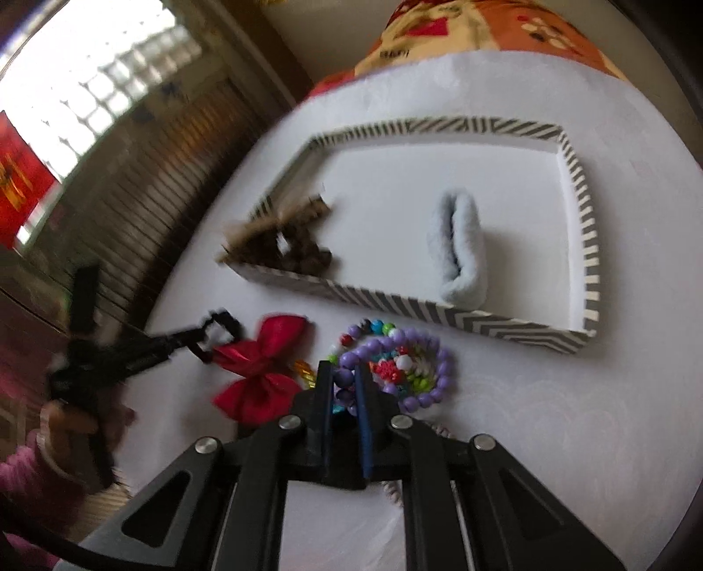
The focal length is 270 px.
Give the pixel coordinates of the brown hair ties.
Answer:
(286, 246)

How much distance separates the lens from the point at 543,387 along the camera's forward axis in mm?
123

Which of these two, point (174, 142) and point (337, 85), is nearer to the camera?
point (337, 85)

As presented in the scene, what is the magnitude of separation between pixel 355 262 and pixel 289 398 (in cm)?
12.8

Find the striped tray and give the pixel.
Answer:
(589, 264)

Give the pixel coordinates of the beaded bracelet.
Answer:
(396, 369)

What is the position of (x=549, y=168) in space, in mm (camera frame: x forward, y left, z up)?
(181, -208, 131)

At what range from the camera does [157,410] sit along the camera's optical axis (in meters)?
0.272

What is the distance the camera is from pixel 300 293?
244 millimetres

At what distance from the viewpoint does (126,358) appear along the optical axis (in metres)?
0.153

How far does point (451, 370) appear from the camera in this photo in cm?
15.6

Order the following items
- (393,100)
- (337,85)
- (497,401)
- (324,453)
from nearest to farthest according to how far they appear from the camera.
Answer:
(324,453) → (497,401) → (393,100) → (337,85)

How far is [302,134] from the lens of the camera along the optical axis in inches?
15.89

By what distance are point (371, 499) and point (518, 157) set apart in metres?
0.327

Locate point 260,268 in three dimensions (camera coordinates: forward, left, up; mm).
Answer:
(231, 70, 28)

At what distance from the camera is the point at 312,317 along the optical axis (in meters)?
0.226

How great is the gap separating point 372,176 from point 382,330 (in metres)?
0.188

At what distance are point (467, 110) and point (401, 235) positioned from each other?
0.700ft

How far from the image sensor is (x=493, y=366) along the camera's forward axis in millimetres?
145

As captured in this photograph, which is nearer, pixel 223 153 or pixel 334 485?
pixel 334 485
